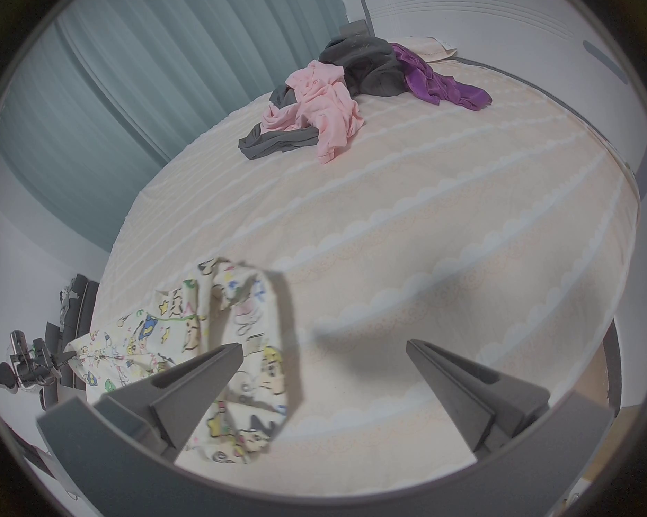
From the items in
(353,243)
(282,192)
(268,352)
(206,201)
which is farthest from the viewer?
(206,201)

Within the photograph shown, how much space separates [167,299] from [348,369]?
0.241 metres

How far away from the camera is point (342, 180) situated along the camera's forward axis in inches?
8.62

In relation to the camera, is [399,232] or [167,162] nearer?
[399,232]

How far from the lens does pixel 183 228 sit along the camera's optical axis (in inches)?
12.24

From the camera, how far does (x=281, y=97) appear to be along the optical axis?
29.9cm

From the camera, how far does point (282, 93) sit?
0.973 ft

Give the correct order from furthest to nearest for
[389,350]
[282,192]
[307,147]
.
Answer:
[307,147]
[282,192]
[389,350]

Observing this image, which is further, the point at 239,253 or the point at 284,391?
the point at 239,253

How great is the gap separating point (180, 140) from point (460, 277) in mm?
1759

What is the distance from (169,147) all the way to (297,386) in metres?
1.765

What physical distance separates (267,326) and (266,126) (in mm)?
395

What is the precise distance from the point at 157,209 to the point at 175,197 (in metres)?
0.132

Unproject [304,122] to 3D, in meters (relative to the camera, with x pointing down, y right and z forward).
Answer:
(-0.244, -0.033, 0.274)

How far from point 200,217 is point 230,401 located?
1.052 ft

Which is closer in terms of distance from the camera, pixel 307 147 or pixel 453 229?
pixel 453 229

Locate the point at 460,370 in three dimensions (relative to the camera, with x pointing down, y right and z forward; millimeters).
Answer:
(44, 54, 53)

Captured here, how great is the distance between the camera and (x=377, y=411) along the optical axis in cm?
10.5

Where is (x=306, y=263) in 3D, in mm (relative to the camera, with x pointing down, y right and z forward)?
(5, -17, 182)

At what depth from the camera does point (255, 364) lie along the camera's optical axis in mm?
136

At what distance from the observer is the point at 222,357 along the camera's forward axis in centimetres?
7.0

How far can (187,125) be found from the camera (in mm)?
932

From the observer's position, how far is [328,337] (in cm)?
14.2
